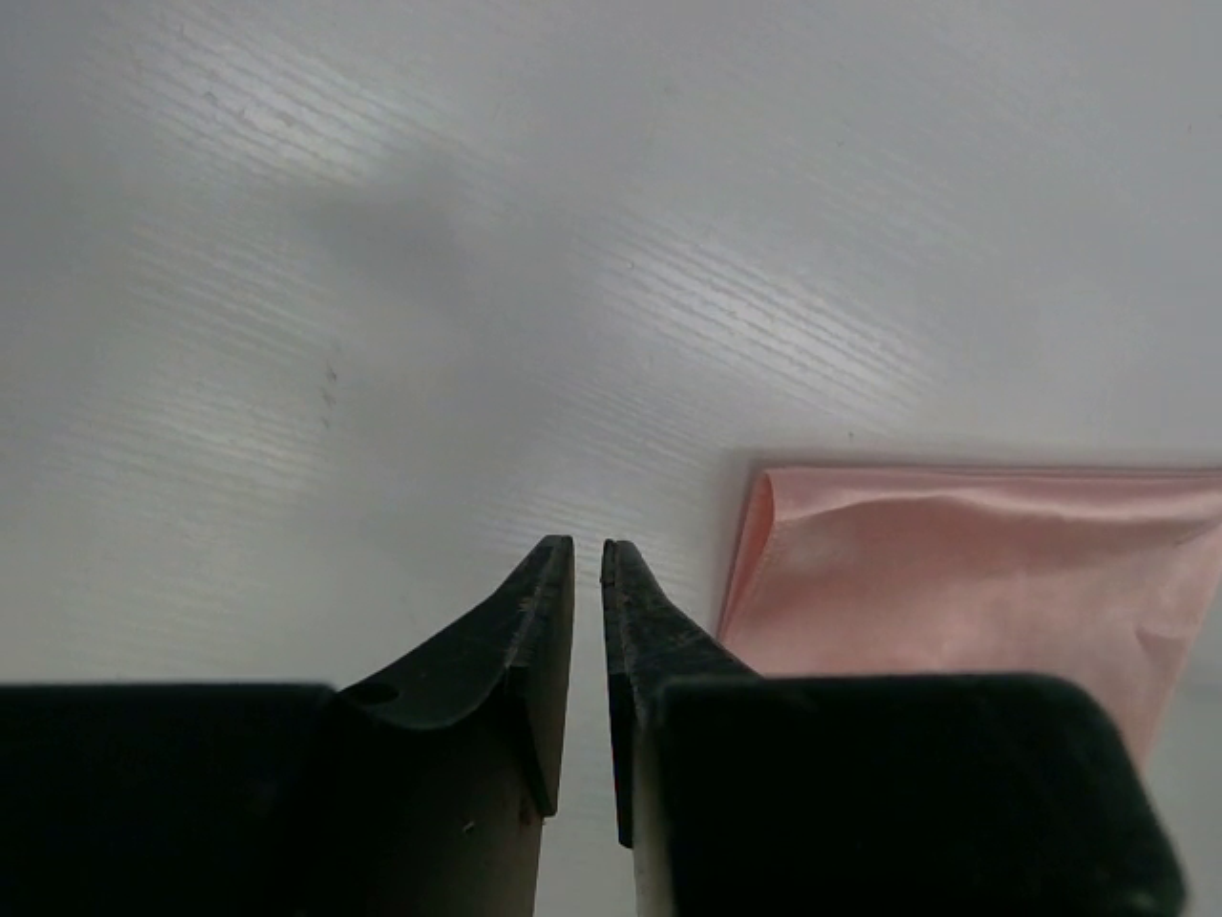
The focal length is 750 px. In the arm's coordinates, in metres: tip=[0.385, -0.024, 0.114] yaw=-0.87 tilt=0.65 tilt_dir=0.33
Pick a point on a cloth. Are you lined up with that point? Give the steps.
Cloth: pixel (1072, 574)
Spot straight below the gripper: (515, 435)
Gap right in the image ≈ 0.239 m
Gap up in the image ≈ -0.080 m
Image right, in the arm's axes = (cos(yaw), sin(yaw)) = (cos(-0.87), sin(-0.87)) = (0.645, -0.764)
Image up, in the arm's axes = (-sin(yaw), cos(yaw)) = (0.764, 0.645)
Move = gap right · image right + gap up · image up = 0.239 · (0.645, -0.764) + (-0.080) · (0.764, 0.645) = (0.093, -0.234) m
Target = tip + move = (0.385, -0.024) + (0.093, -0.234) = (0.478, -0.258) m
Length of the move = √(0.093² + (-0.234)²) = 0.252 m
Lined up (within 0.02 m)? 0.252 ≥ 0.02, so no
